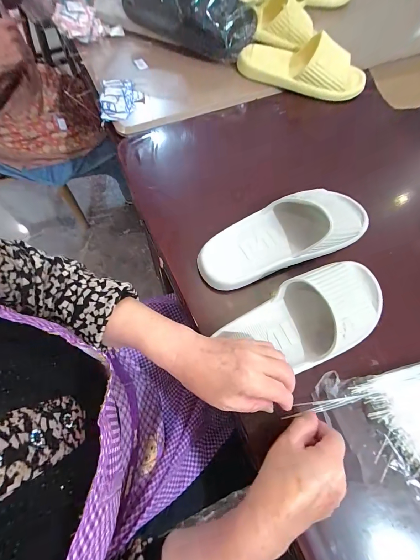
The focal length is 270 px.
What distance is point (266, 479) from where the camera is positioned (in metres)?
0.262

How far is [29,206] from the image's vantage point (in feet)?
4.649

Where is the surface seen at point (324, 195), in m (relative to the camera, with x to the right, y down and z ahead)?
(0.178, -0.132, 0.427)

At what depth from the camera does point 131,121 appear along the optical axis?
1.733ft

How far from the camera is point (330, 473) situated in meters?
0.255

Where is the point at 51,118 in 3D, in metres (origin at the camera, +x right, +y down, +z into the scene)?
(-0.471, -0.481, 0.814)

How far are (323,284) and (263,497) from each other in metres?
0.230

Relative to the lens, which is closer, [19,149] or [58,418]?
[58,418]

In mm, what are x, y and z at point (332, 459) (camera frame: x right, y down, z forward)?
(117, 172, 262)

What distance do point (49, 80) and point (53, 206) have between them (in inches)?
27.47

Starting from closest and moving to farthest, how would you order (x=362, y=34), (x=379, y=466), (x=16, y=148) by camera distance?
1. (x=379, y=466)
2. (x=362, y=34)
3. (x=16, y=148)

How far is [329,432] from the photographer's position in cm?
29.6

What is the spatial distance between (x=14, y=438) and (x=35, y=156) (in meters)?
0.902

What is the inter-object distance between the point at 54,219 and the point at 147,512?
1372 mm

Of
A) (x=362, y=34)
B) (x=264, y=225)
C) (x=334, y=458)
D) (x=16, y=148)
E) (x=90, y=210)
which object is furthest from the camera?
(x=90, y=210)

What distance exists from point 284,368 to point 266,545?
0.496ft

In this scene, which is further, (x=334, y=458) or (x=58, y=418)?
(x=334, y=458)

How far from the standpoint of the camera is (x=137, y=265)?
129.5 centimetres

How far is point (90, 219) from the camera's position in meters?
1.355

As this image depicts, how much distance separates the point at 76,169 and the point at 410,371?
39.72 inches

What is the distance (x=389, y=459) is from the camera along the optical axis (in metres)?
0.313

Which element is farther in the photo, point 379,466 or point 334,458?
point 379,466

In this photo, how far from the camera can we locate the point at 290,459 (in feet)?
0.875
